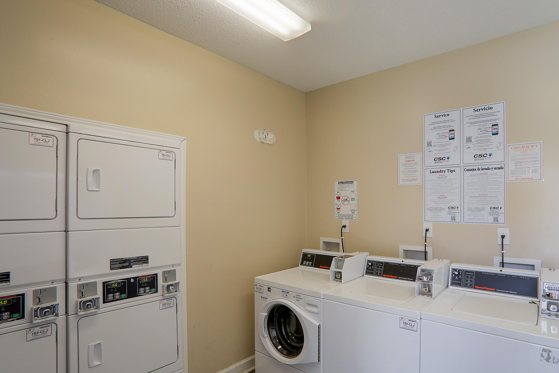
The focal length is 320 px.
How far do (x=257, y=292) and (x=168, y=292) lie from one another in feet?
2.80

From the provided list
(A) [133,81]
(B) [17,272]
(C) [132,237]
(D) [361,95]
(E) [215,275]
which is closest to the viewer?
(B) [17,272]

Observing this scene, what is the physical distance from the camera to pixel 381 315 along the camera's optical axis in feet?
6.30

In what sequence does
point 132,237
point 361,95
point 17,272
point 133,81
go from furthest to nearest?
point 361,95 → point 133,81 → point 132,237 → point 17,272

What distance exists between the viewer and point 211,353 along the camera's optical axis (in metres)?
2.54

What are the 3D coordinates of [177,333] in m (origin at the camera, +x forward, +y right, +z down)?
(2.02, -0.65, 0.94)

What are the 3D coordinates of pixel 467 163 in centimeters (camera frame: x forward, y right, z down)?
(252, 150, -19)

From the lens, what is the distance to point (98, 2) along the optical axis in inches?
78.1

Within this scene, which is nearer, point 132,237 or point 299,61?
point 132,237

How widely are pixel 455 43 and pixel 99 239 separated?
9.31ft

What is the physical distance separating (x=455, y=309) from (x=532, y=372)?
1.36ft

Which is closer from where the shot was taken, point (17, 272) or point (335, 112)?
point (17, 272)

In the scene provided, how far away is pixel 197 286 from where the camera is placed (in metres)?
2.46

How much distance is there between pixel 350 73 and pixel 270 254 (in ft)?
6.32

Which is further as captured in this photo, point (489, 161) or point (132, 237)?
point (489, 161)

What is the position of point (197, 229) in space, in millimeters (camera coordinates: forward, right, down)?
(2479, -643, 340)

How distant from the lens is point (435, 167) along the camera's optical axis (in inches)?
105

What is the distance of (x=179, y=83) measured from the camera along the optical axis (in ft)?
7.91

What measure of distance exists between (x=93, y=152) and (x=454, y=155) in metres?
2.58

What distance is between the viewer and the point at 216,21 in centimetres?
218

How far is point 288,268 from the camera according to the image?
129 inches

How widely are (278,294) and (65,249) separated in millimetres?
1466

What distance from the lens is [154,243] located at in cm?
192
